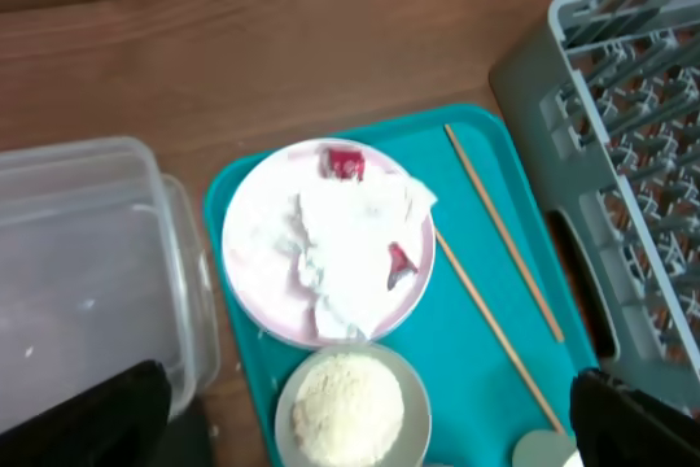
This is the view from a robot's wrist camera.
Q: Should the TCP slide left or right to align with the teal tray @ [484, 407]?
A: right
Q: What's the horizontal offset of the chopstick @ [453, 138] from the tool tip in this view (cm)? Use signs: + is right.
A: 8.2
Q: What is the lateral distance, with direction, from the gripper tips to the pale pink plate @ [271, 296] (cm)? Count right as positive.
A: -8.8
Q: Compute the depth of the chopstick @ [453, 138] in camera coordinates. Report lengths in cm.
A: 42.8
Q: Along the approach direction, how far must the gripper still advance to reach the pale pink plate @ [271, 296] (cm)?
A: 23.8
